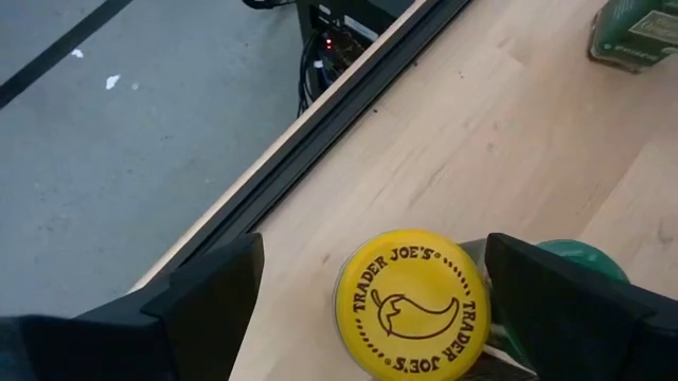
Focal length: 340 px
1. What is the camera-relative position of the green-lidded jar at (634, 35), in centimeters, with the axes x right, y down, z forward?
(18.9, -10.3, 21.9)
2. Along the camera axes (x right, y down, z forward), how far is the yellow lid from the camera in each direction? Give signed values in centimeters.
(2.0, 3.1, 10.1)
